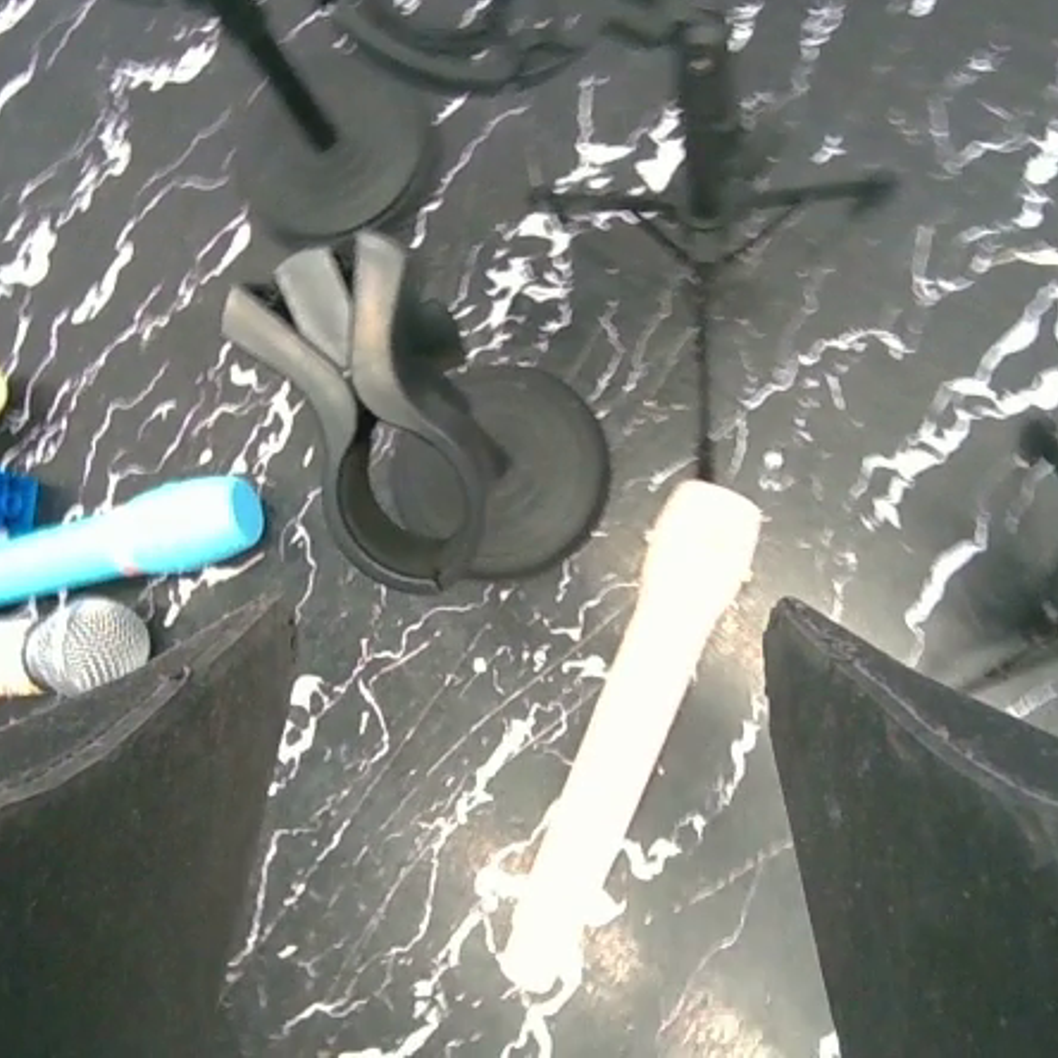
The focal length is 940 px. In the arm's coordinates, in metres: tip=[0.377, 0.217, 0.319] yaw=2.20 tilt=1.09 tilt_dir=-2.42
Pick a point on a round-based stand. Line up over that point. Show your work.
Round-based stand: at (308, 194)
Spot straight below the gripper: (646, 675)
Error right in the picture ≈ -0.175 m
Error up in the picture ≈ 0.256 m
Picture right, in the arm's axes = (cos(yaw), sin(yaw)) = (cos(2.20), sin(2.20)) = (-0.589, 0.808)
Picture up, in the arm's axes = (-sin(yaw), cos(yaw)) = (-0.808, -0.589)
Move = error right * picture right + error up * picture up = -0.175 * (-0.589, 0.808) + 0.256 * (-0.808, -0.589) = (-0.104, -0.292) m
Goal = tip + move = (0.377, 0.217) + (-0.104, -0.292) = (0.273, -0.075) m
Distance to move = sqrt((-0.104)^2 + (-0.292)^2) = 0.310 m
Lined up already (within 0.02 m)? 0.310 >= 0.02, so no
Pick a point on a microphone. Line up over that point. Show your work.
Microphone: at (182, 527)
Spot straight below the gripper: (646, 675)
Error right in the picture ≈ -0.221 m
Error up in the picture ≈ 0.070 m
Picture right, in the arm's axes = (cos(yaw), sin(yaw)) = (cos(2.20), sin(2.20)) = (-0.589, 0.808)
Picture up, in the arm's axes = (-sin(yaw), cos(yaw)) = (-0.808, -0.589)
Move = error right * picture right + error up * picture up = -0.221 * (-0.589, 0.808) + 0.070 * (-0.808, -0.589) = (0.074, -0.220) m
Goal = tip + move = (0.377, 0.217) + (0.074, -0.220) = (0.451, -0.003) m
Distance to move = sqrt(0.074^2 + (-0.220)^2) = 0.232 m
Lined up already (within 0.02 m)? 0.232 >= 0.02, so no
